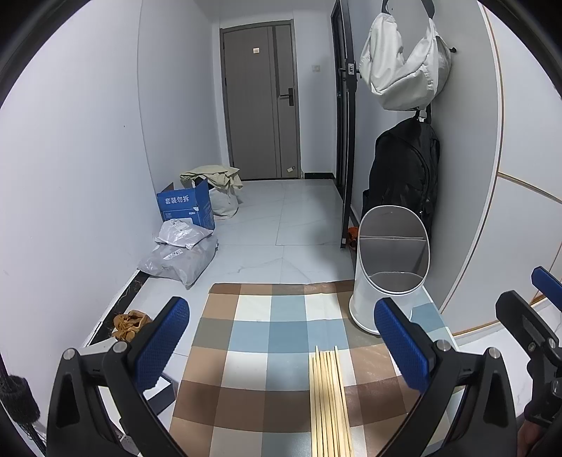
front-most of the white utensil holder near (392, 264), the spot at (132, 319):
white utensil holder near (392, 264)
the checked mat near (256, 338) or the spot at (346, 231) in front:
checked mat near (256, 338)
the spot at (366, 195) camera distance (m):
0.675
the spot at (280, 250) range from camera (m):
1.183
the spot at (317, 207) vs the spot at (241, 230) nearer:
spot at (241, 230)
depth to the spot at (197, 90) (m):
1.455
